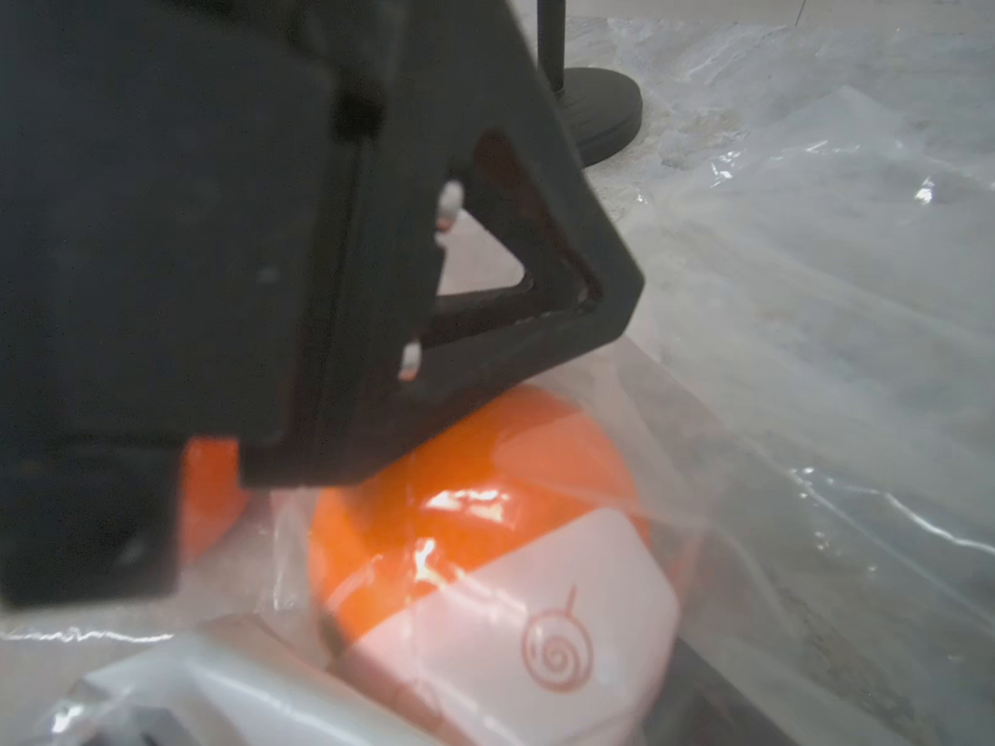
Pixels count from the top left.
Does the white label lie left or right of the jaws? Reply in plain English. right
What's the distance to the white label from the camera position? Reply in plain English. Somewhere near 6.5 cm.
